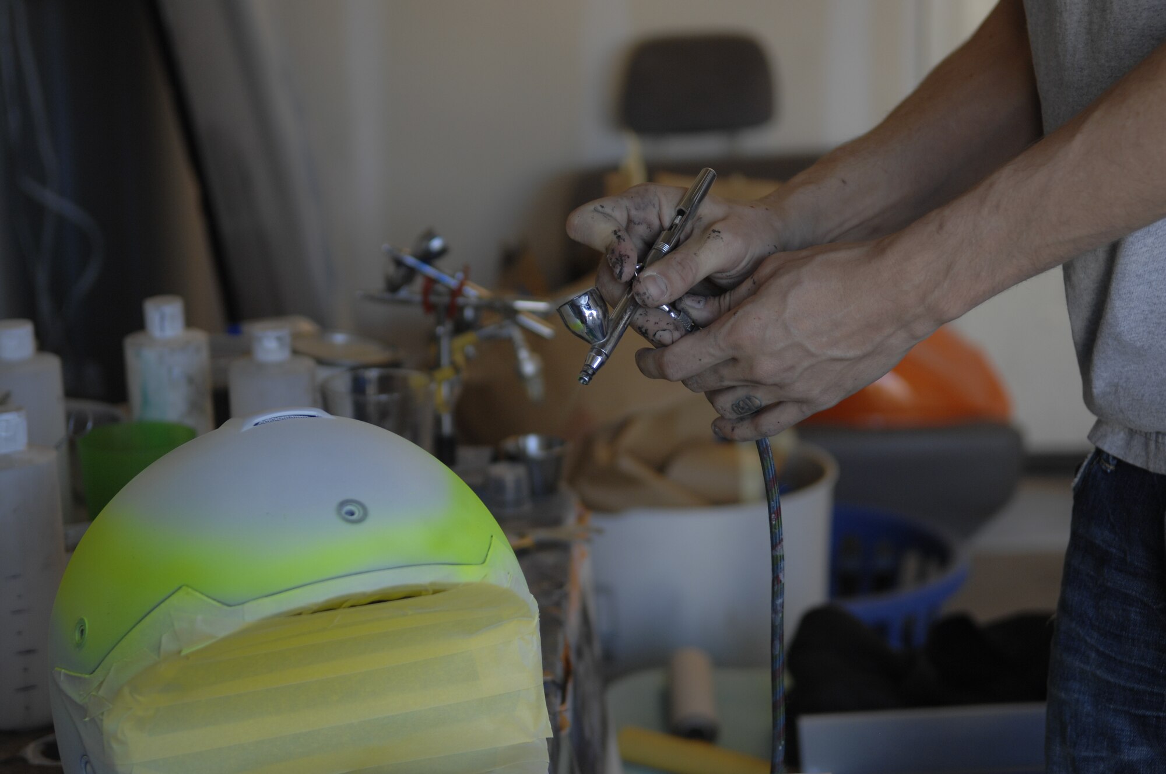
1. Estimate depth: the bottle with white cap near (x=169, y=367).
approx. 1.53 metres
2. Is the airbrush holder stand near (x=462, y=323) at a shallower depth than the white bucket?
yes
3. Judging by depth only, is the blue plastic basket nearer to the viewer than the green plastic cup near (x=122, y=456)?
no
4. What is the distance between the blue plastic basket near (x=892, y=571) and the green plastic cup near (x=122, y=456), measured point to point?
approx. 1.46 metres
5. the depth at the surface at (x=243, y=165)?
approx. 2.69 metres
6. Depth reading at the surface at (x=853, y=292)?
approx. 1.29 metres
